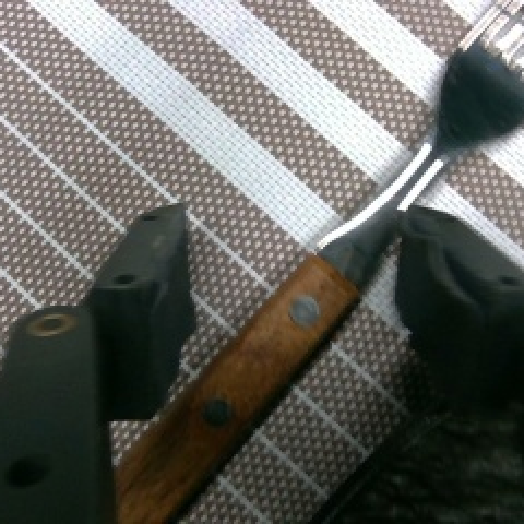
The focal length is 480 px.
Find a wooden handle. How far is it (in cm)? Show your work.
Position in the image: (173, 461)
Endpoints: (204, 372), (256, 421)
Size in the image = √((256 − 204)² + (421 − 372)²) = 71 px
True size ≈ 1.5 cm
Distance = focal length × true size ÷ size in the image = 480 × 1.5 ÷ 71 = 10.1 cm
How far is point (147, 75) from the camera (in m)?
0.114
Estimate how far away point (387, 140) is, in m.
0.113
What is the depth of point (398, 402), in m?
0.106
